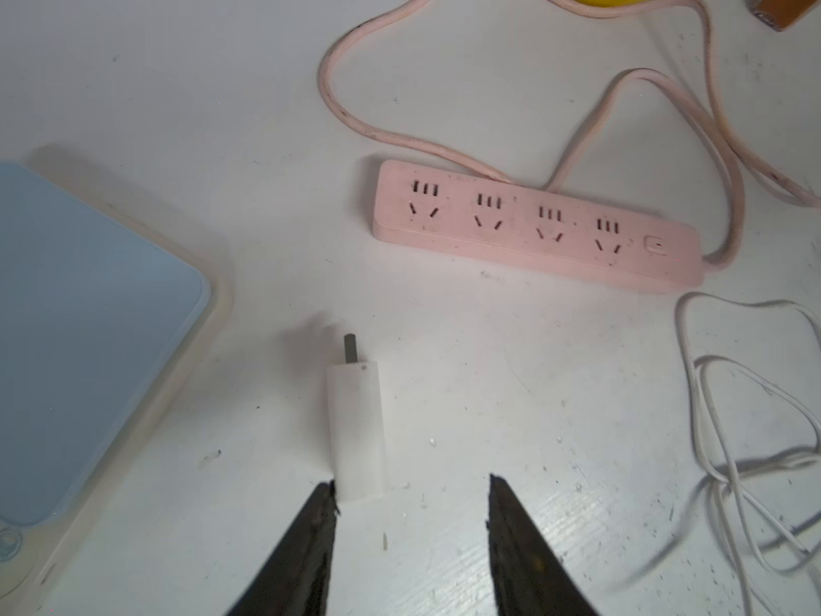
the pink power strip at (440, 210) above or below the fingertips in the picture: Above.
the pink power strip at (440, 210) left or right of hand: Right.
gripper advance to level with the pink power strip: 154 mm.
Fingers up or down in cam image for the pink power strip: Up.
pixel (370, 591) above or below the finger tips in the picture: Below.
